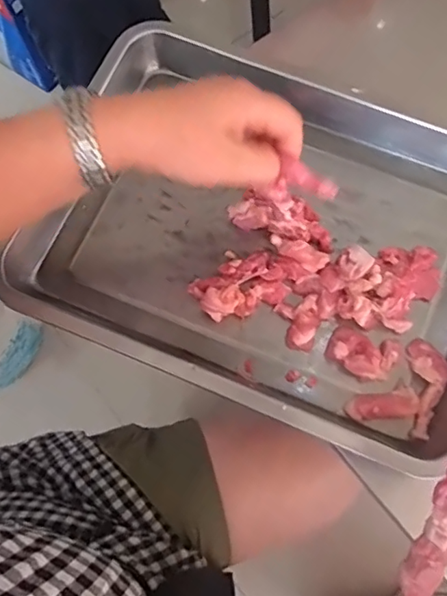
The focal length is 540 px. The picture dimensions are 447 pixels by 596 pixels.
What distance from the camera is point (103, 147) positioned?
1.004 feet

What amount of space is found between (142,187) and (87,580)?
1.023ft

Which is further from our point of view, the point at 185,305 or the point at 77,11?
the point at 77,11

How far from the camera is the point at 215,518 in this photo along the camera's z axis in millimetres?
499

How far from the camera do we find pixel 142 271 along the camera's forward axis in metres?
0.472

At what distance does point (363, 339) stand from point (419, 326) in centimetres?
5.8

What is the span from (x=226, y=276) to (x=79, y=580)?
24.4cm

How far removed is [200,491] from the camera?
0.501 meters

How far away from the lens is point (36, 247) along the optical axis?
45.4 cm

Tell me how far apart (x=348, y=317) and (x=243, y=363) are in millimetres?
93

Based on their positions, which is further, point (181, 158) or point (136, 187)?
point (136, 187)

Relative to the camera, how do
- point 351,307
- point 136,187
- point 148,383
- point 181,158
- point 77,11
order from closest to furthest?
point 181,158, point 351,307, point 136,187, point 77,11, point 148,383

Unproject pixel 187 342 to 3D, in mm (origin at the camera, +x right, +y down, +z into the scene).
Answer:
(-30, 37, 455)

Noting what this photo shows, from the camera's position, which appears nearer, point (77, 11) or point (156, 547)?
point (156, 547)

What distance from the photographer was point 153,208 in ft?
1.556

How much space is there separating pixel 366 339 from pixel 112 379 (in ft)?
2.072

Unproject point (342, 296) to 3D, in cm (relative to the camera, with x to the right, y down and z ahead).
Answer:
(9.8, -0.1, 43.7)

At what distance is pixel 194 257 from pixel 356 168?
0.167 metres

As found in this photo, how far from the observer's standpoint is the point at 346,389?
43.8 cm

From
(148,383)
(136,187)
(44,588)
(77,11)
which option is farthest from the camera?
(148,383)

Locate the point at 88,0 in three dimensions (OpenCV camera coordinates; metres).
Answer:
(-0.164, -0.363, 0.646)

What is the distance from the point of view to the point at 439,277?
1.467ft

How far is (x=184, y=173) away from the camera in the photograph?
322 mm
